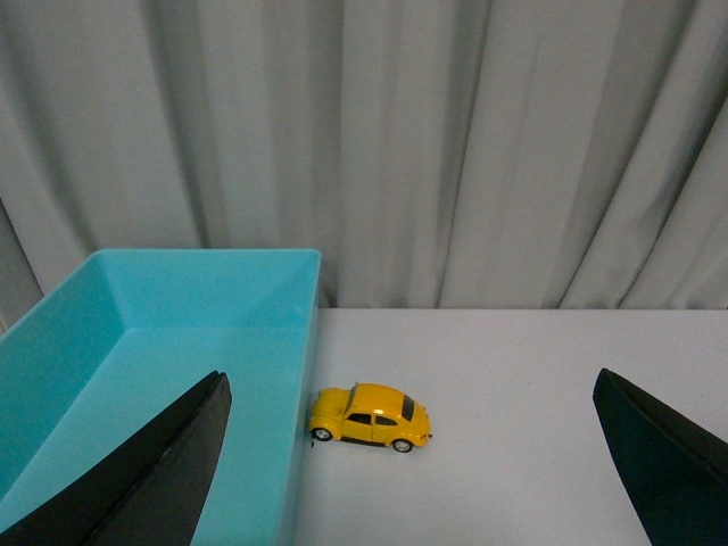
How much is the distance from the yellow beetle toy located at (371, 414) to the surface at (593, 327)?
around 12.8 inches
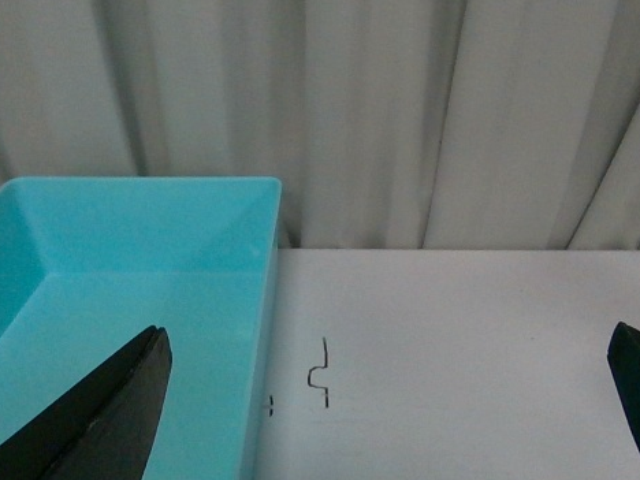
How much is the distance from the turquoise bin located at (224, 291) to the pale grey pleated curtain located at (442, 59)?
around 11.0 inches
